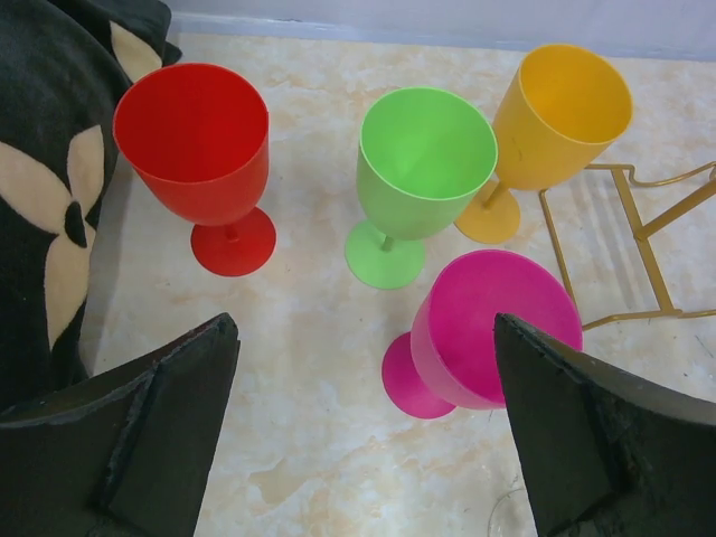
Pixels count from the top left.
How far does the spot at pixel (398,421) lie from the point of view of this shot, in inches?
Somewhere near 14.1in.
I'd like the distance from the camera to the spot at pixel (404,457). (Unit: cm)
Its depth is about 34.8cm.
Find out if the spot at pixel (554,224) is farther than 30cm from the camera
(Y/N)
Y
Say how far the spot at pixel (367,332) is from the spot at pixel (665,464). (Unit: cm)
Approximately 32.1cm.
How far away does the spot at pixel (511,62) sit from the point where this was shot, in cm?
Maybe 52.4cm.
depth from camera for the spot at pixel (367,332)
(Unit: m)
About 0.381m from the camera.
